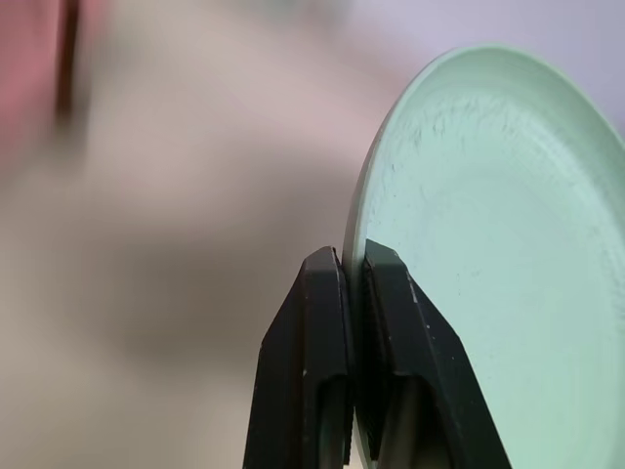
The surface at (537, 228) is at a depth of 17 cm.
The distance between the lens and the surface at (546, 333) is 15 cm.
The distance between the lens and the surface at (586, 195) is 19 cm.
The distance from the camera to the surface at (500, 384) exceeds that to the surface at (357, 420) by 6 cm.
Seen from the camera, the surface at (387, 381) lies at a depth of 6 cm.
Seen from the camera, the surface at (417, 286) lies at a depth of 7 cm.
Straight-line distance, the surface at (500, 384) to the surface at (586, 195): 11 cm.
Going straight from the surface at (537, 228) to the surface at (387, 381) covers 14 cm.
